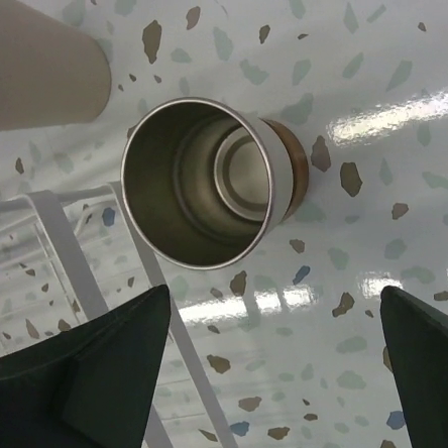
### The cream-based brown-grey plastic tumbler at pixel (22, 70) vs. the cup at pixel (215, 174) — which is nearer the gripper?
Pretty sure it's the cup.

